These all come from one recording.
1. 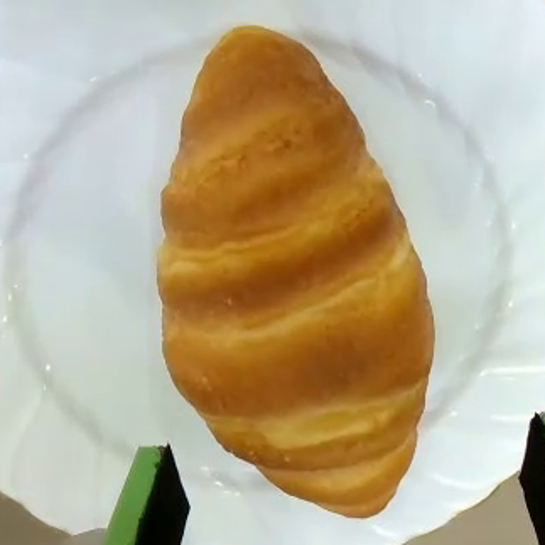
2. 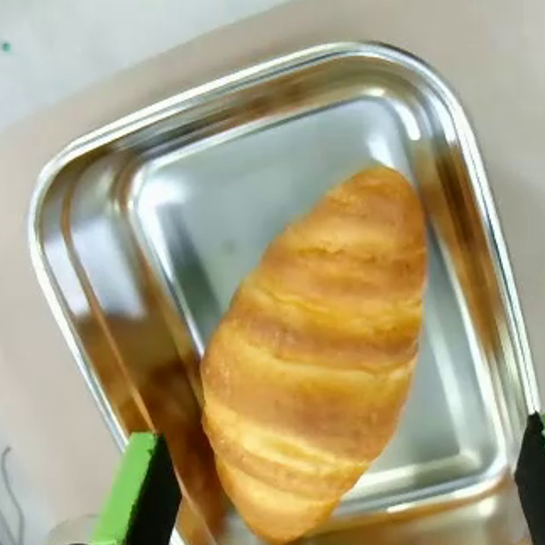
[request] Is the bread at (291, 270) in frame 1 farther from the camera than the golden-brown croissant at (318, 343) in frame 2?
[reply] nope
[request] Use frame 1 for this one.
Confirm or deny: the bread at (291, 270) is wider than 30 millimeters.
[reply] yep
